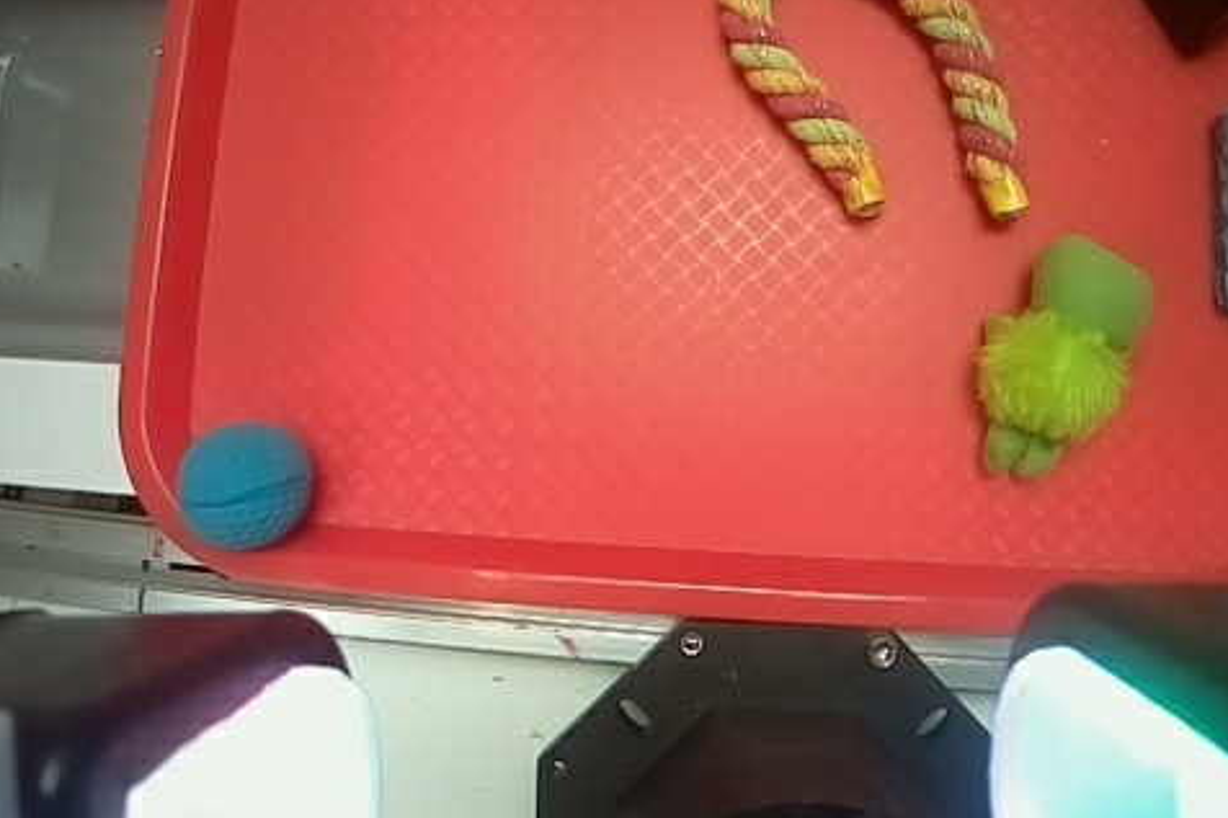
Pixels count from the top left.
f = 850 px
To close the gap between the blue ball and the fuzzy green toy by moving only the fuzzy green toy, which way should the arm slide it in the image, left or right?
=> Left
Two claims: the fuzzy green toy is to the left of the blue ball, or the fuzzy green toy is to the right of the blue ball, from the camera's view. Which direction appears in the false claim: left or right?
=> Left
